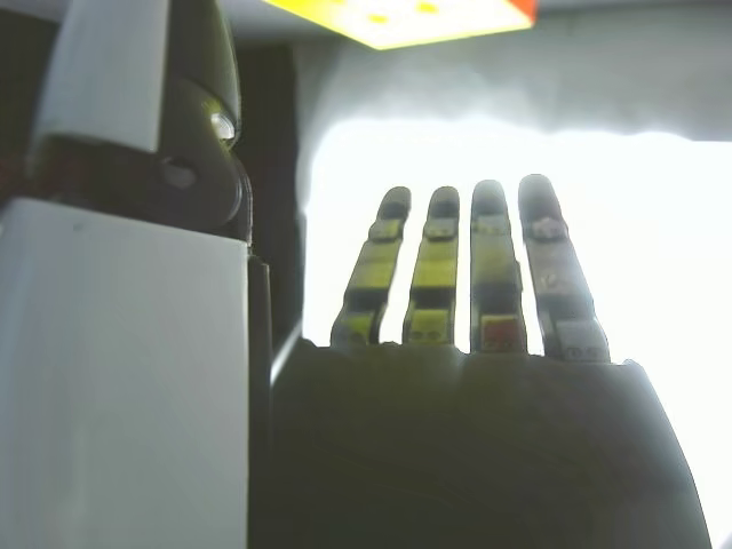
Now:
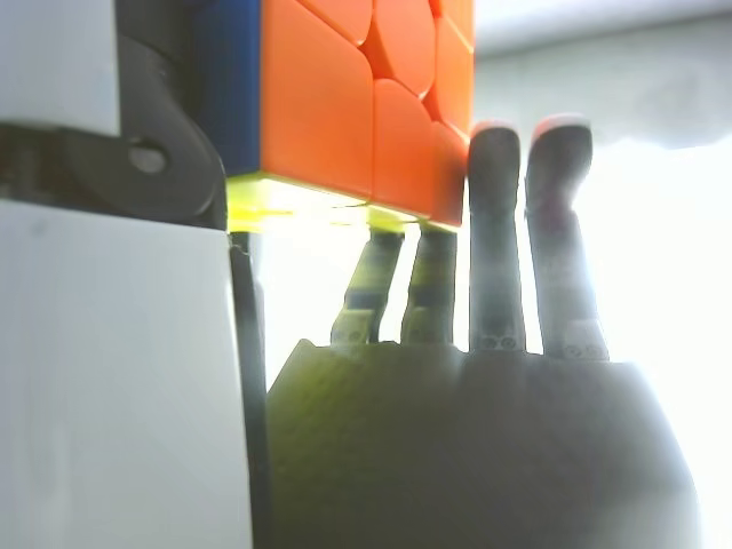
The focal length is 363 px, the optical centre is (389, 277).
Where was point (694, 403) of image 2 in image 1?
[671, 385]
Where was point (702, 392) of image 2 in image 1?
[680, 378]
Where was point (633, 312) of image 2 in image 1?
[630, 302]
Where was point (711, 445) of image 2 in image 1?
[679, 422]
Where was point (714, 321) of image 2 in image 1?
[701, 320]
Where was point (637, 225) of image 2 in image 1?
[647, 224]
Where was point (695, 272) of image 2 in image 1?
[693, 274]
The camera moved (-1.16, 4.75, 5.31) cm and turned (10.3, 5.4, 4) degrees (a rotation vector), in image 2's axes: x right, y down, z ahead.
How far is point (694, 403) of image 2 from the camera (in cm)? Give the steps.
Same point in image 1: (671, 385)
Lens distortion: too large to triangulate
Estimated depth ≈ 34.5 cm
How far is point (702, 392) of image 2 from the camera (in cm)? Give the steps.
Same point in image 1: (680, 378)
Lens distortion: too large to triangulate
Estimated depth ≈ 34.0 cm
